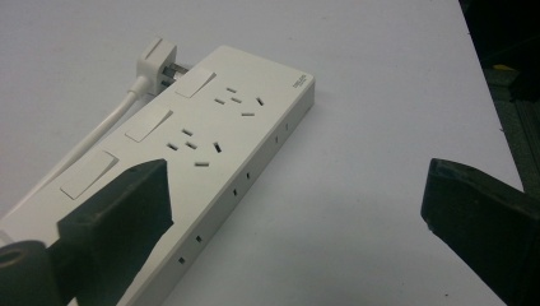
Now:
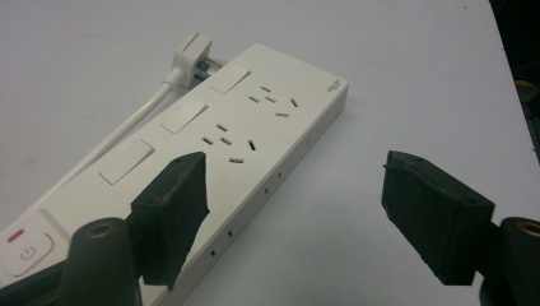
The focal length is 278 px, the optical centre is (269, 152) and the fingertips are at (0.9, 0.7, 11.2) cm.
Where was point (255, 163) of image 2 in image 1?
[220, 166]
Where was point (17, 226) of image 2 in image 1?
out of view
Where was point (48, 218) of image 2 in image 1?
[4, 239]
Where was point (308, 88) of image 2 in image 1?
[274, 86]
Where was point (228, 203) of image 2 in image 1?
[193, 210]
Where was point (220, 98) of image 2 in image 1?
[185, 103]
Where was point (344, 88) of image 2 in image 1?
[310, 83]
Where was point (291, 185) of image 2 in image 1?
[261, 184]
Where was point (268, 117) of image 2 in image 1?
[233, 118]
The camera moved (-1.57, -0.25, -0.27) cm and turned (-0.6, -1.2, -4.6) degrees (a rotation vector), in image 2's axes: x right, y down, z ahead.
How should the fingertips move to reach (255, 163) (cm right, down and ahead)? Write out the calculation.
Same point in image 1: (220, 166)
Lens distortion: small
With the camera's turn undone = (220, 166) rotated by (0.6, 1.2, 4.6) degrees = (225, 159)
Parallax in x = 225 - 255 = -30 px
Pixels from centre = 225 - 269 = -44 px
Depth = (focal length * move right - pixels from centre * move ahead) / parallax = (278 * (-1.57) - (-44) * (-0.27)) / (-30) = (-436.46 - 11.88) / (-30) = -448.34 / (-30) = 14.9 cm
Right of the camera = (x - centre x) * depth / focal length = (255 - 269) * 14.9 / 278 = -0.8 cm
Down from the camera = (y - centre y) * depth / focal length = (163 - 152) * 14.9 / 278 = 0.6 cm
Offset = (right, down, depth) - fingertips = (-0.8, 0.6, 14.9) - (0.9, 0.7, 11.2) = (-1.7, -0.1, 3.7) cm
Between the fingers? no
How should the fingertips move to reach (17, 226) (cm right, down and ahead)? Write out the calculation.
Same point in image 1: out of view, so can't triangulate
Depth ~ 13.3 cm
Right of the camera ~ -12.2 cm
Down from the camera ~ 3.6 cm
Offset = (right, down, depth) - fingertips = (-12.2, 3.6, 13.3) - (0.9, 0.7, 11.2) = (-13.1, 2.9, 2.1) cm
Between the fingers? no
